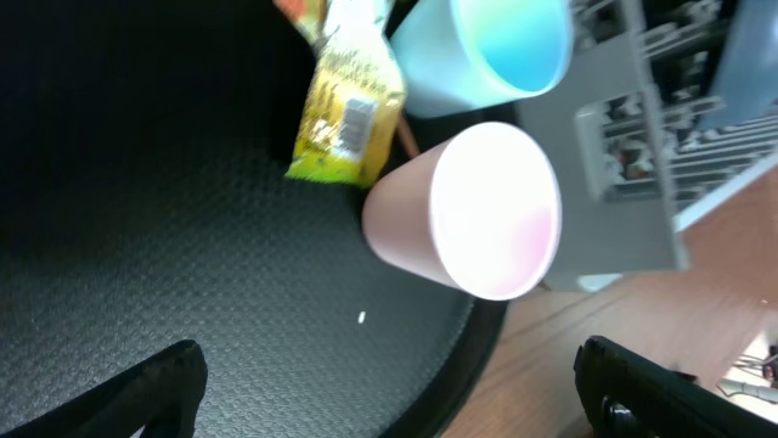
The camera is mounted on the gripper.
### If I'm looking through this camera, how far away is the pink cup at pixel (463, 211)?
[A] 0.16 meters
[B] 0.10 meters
[A] 0.16 meters

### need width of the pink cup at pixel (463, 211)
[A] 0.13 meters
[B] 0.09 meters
[B] 0.09 meters

